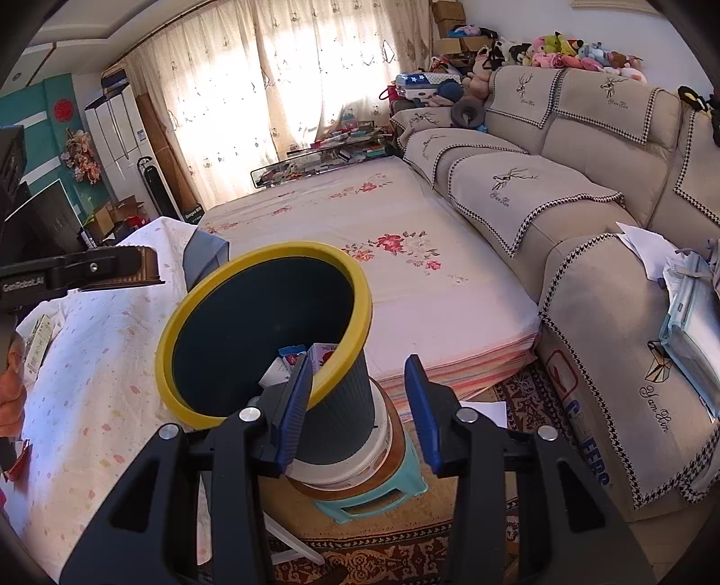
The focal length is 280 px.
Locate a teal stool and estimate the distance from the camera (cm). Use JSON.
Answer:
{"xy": [383, 490], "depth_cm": 41.1}

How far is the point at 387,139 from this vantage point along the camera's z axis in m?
2.113

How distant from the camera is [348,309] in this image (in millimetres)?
296

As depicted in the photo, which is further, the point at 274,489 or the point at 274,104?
the point at 274,104

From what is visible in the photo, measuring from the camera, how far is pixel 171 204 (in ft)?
6.496

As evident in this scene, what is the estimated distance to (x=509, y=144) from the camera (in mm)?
1206

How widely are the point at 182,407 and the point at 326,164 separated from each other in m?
2.343

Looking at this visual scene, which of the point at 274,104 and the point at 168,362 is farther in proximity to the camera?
the point at 274,104

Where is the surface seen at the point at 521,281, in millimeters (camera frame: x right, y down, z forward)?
(526, -43, 775)

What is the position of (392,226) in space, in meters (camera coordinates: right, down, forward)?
(0.163, -0.312, 1.244)

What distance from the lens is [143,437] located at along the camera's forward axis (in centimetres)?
15.0

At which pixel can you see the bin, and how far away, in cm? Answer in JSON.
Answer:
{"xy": [355, 288], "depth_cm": 23.6}

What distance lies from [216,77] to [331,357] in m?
2.890

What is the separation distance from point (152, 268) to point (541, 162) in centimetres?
128.1

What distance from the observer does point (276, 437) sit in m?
0.070

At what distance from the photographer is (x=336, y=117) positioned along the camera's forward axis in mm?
2227

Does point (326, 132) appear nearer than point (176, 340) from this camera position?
No

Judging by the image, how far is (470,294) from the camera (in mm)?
832

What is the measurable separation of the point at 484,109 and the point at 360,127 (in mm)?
1151

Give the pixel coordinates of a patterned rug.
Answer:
[405, 553]
